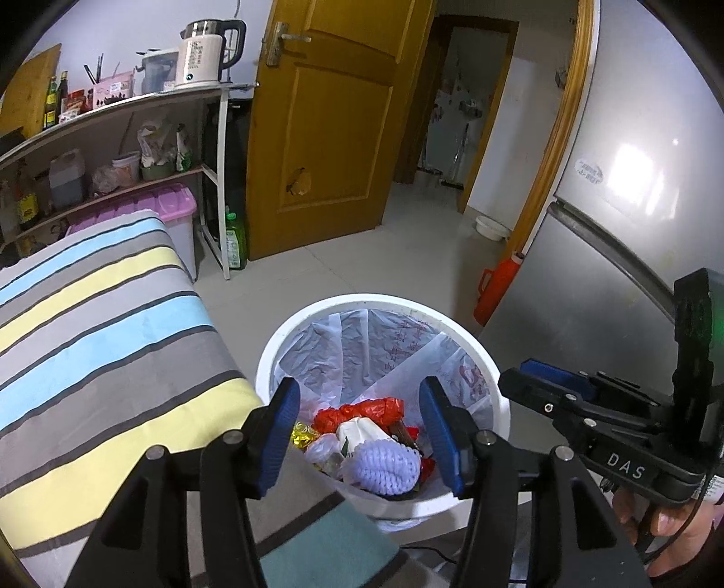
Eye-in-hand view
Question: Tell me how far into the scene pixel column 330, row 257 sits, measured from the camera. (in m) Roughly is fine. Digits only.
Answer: 1.26

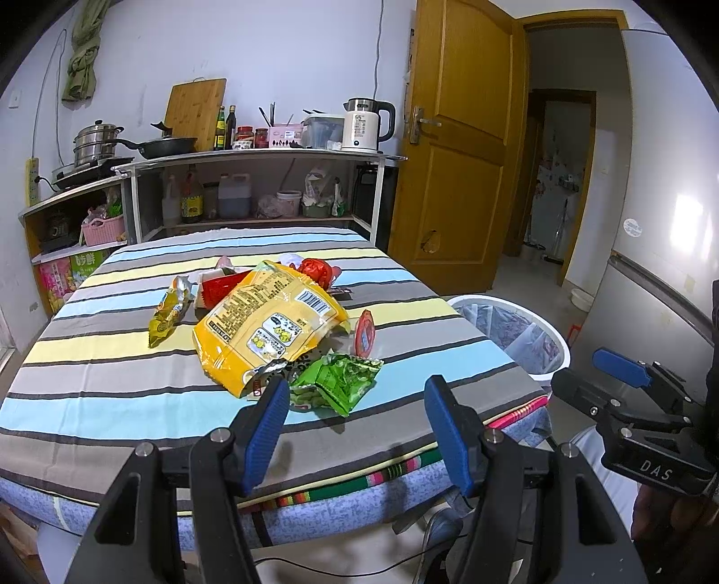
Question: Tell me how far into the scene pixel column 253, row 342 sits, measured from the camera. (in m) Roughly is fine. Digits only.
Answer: 0.20

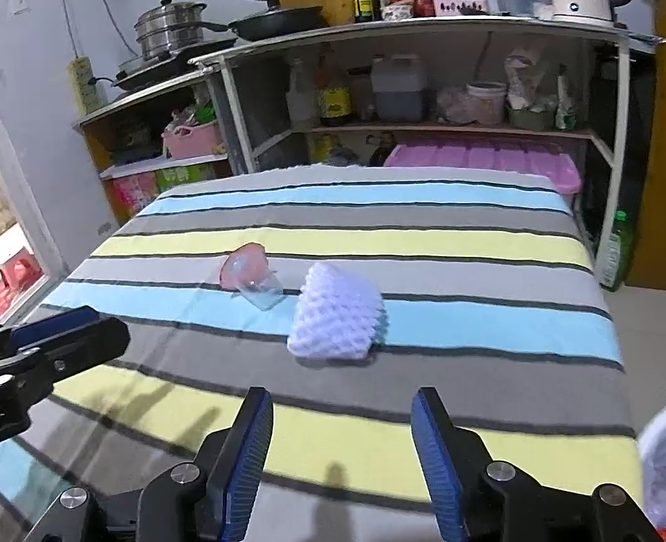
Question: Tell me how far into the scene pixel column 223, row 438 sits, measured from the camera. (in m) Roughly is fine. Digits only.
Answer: 0.09

